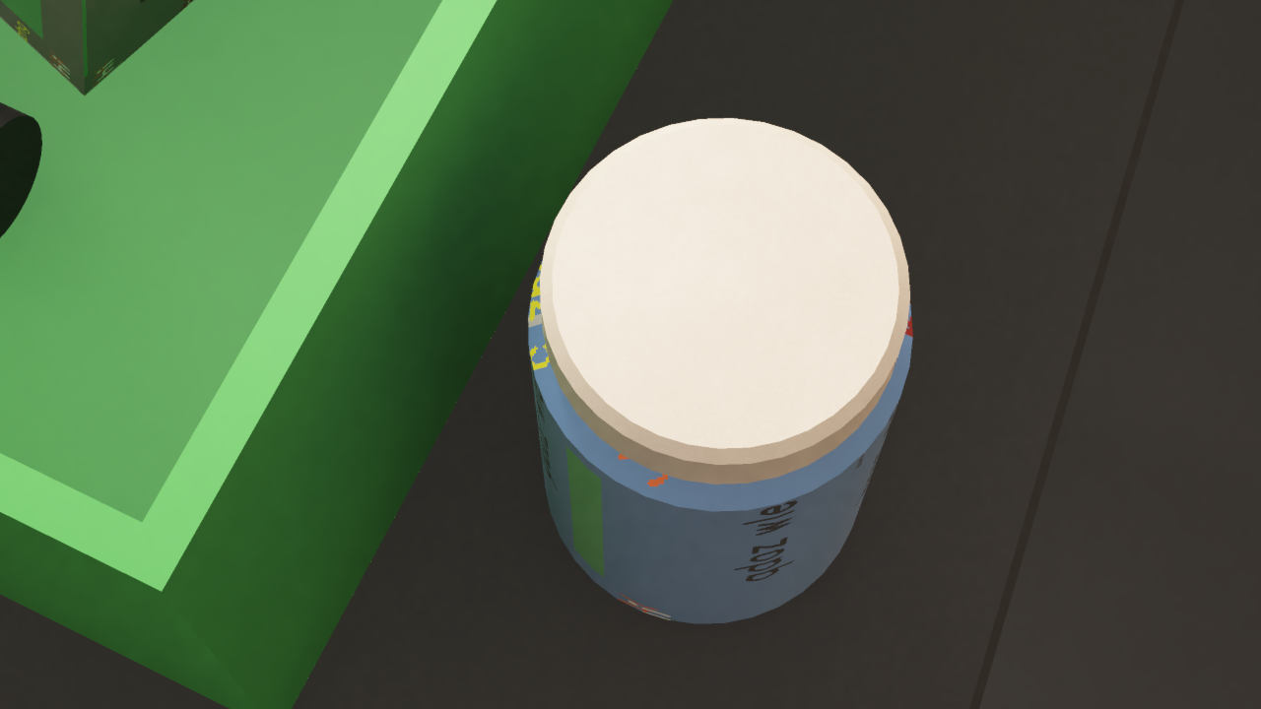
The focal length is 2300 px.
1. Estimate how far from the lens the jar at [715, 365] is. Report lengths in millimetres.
356 millimetres
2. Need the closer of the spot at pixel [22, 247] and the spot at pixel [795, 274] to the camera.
The spot at pixel [795, 274]
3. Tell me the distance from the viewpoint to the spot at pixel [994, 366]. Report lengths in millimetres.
472 millimetres
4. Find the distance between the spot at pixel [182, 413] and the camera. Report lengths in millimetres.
465 millimetres
